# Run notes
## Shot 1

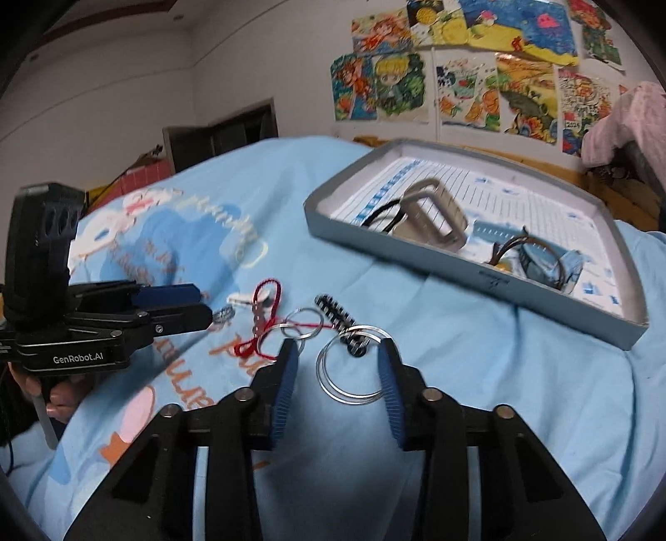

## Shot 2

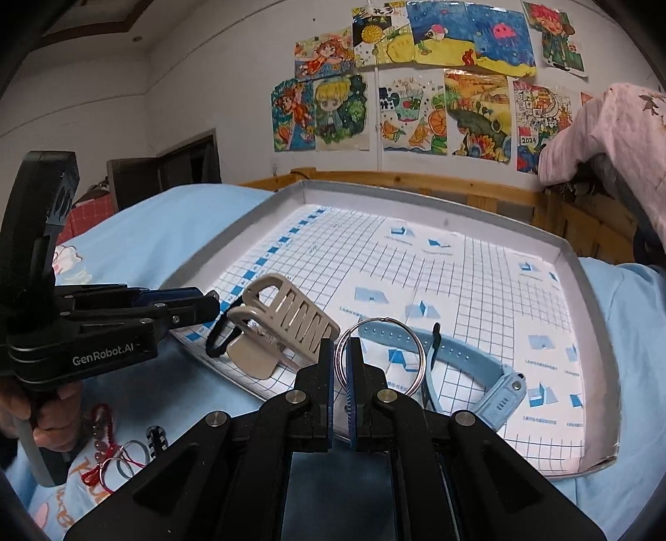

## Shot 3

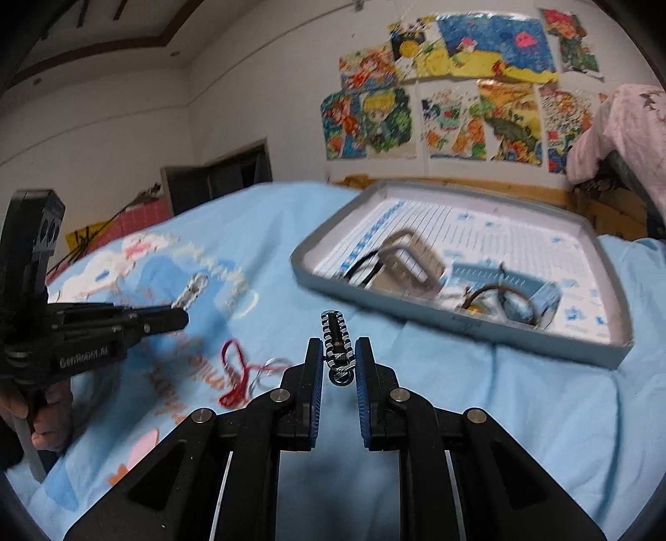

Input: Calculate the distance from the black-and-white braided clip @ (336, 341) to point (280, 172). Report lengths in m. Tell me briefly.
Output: I'd say 1.592 meters.
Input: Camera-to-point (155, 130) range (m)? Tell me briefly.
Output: 1.641 meters, roughly.
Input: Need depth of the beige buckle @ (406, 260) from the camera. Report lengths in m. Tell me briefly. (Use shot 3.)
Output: Depth: 0.218 meters.
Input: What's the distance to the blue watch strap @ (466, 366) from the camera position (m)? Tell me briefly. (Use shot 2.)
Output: Estimated at 0.129 meters.
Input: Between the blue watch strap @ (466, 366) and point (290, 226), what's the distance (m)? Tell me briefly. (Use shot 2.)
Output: Looks like 0.229 meters.
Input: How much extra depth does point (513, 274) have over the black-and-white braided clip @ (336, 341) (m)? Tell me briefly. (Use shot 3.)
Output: Approximately 0.071 meters.
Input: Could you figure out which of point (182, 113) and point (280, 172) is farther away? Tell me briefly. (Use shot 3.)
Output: Probably point (182, 113).
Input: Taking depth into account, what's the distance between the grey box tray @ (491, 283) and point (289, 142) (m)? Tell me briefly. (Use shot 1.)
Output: ~0.377 meters
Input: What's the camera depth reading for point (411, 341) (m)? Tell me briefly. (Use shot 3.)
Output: 0.189 meters, roughly.
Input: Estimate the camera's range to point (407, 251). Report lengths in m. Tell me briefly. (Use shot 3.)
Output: Looks like 0.197 meters.
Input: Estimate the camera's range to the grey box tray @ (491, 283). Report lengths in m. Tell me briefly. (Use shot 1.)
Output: It's 0.157 meters away.
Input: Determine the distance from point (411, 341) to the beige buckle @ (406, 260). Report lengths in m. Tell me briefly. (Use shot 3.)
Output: About 0.071 meters.
